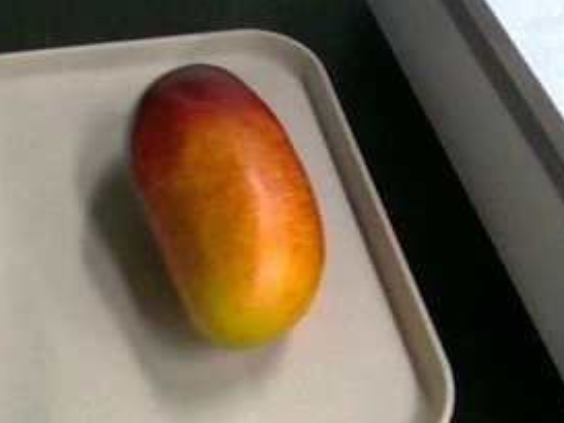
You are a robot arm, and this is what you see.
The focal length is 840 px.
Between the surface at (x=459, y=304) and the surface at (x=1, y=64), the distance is 0.225 m.
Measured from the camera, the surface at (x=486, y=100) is 0.301 m away.
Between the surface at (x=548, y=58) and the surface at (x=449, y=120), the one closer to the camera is the surface at (x=548, y=58).
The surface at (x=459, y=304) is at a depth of 0.312 m.
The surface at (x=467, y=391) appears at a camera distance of 0.290 m.
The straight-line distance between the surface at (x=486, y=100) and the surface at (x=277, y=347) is 0.115 m.
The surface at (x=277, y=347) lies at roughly 0.294 m from the camera.
